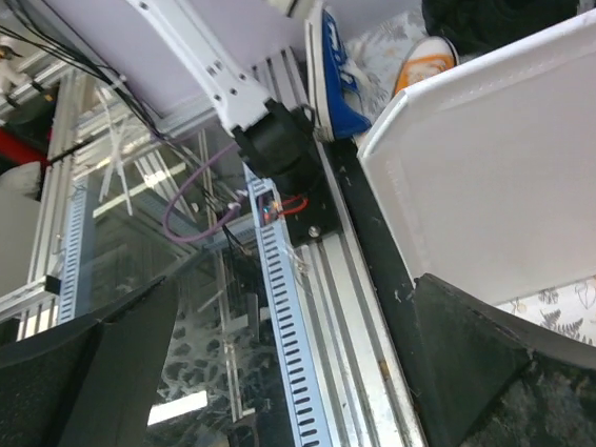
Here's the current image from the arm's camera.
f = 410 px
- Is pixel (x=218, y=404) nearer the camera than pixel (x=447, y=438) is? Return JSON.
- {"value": false}
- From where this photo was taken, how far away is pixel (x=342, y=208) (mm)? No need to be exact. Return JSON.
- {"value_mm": 543}
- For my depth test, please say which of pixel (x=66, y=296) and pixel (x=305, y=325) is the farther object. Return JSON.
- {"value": "pixel (x=66, y=296)"}
